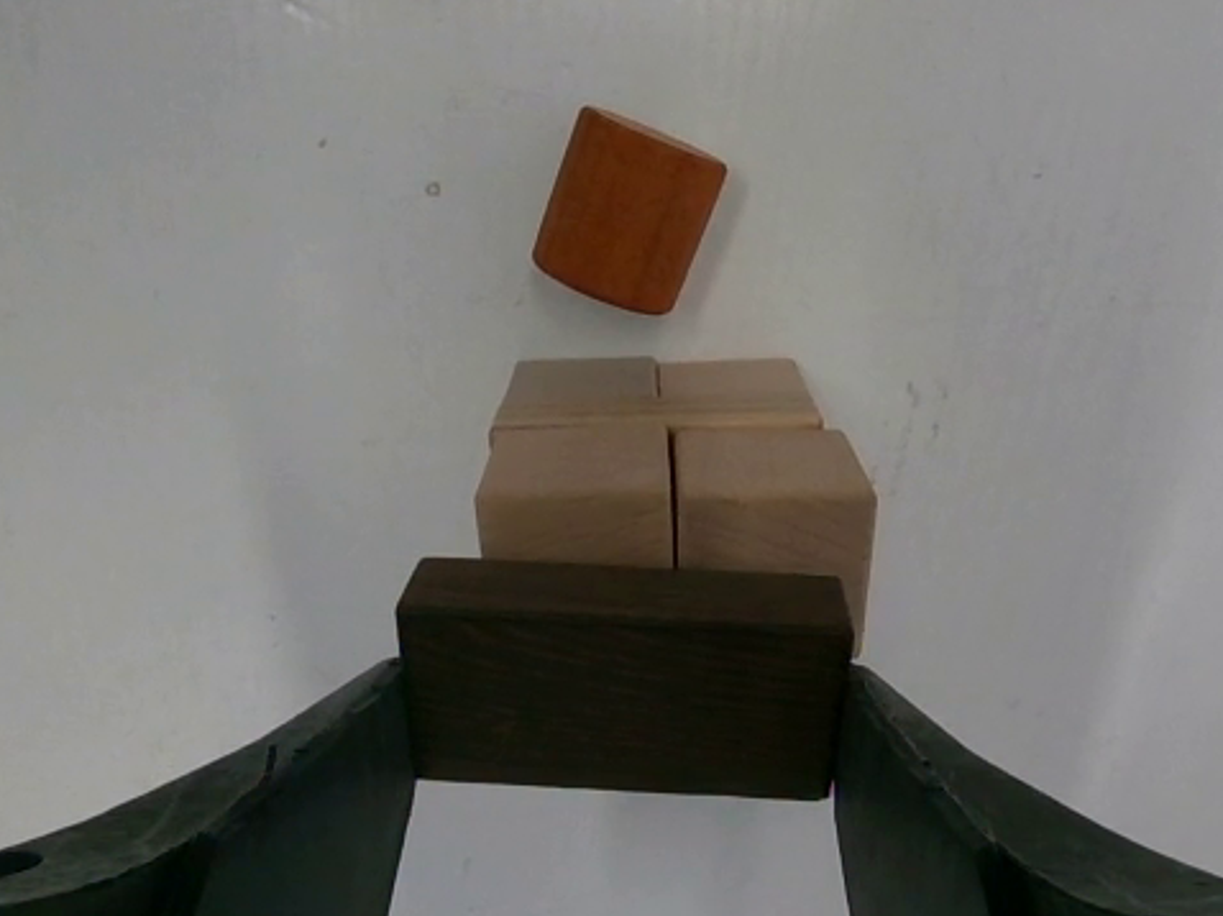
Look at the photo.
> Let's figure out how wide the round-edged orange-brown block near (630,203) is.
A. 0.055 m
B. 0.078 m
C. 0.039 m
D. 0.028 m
D
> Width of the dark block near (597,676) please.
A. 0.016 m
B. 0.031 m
B
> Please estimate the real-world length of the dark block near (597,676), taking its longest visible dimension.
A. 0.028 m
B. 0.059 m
B
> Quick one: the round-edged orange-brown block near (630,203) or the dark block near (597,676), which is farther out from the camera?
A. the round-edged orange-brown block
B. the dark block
A
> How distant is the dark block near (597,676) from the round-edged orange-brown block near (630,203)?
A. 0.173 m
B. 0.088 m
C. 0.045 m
B
